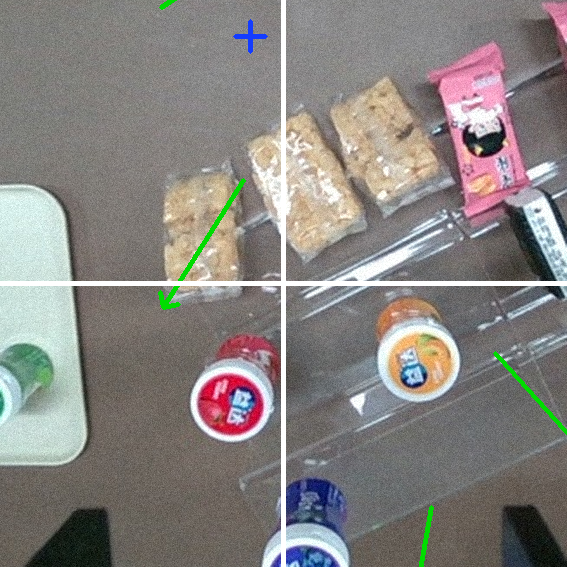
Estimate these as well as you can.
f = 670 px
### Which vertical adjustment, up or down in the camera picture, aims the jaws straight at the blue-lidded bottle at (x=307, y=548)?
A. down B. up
A. down

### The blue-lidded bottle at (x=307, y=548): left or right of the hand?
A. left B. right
A. left

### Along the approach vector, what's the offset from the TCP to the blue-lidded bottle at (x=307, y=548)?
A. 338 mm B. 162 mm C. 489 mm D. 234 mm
D. 234 mm

